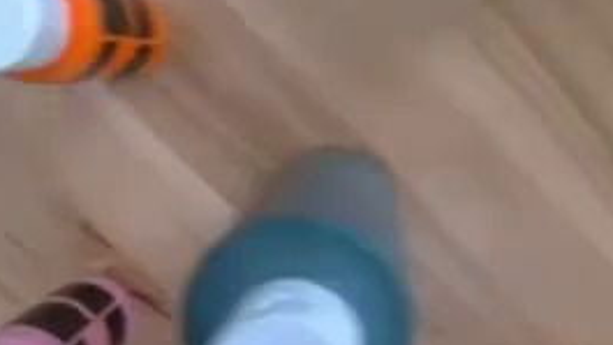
[INFO] the orange bottle at (31,17)/the grey-teal bottle at (308,313) closer to camera: the grey-teal bottle
[INFO] distant one of the point at (466,251), the point at (313,172): the point at (466,251)
[INFO] point-to-point distance the orange bottle at (31,17)–the grey-teal bottle at (308,313): 10.8 cm
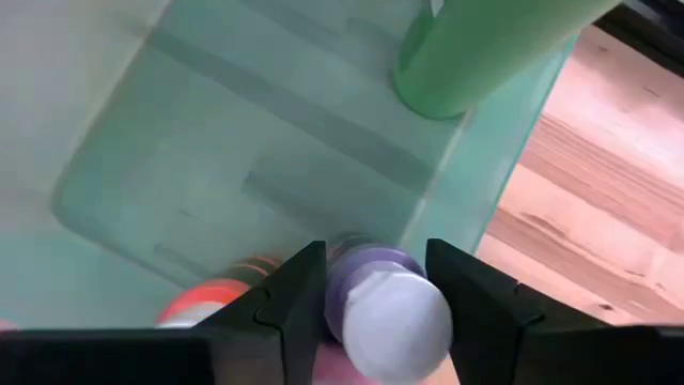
[INFO] the point at (301,352)/the point at (607,71) closer to camera: the point at (301,352)
[INFO] distant one of the point at (170,298), the point at (401,267): the point at (170,298)
[INFO] point-to-point distance the point at (119,249)–the point at (401,267): 15.0 cm
